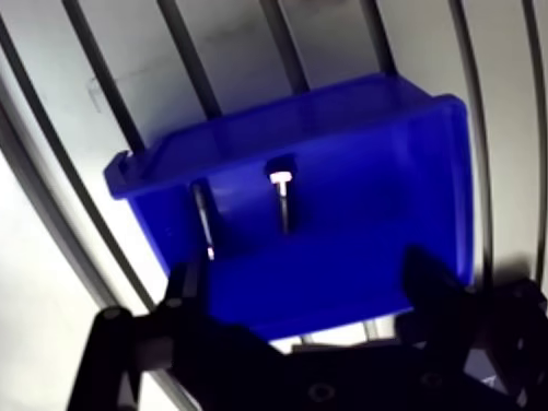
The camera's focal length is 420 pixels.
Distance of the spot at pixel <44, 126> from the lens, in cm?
22.8 centimeters
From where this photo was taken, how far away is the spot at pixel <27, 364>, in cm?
31.7 centimeters
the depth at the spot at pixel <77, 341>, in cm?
29.9 centimeters
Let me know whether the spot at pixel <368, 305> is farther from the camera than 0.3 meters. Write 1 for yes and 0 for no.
0
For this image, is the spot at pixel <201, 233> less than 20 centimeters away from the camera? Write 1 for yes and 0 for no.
0
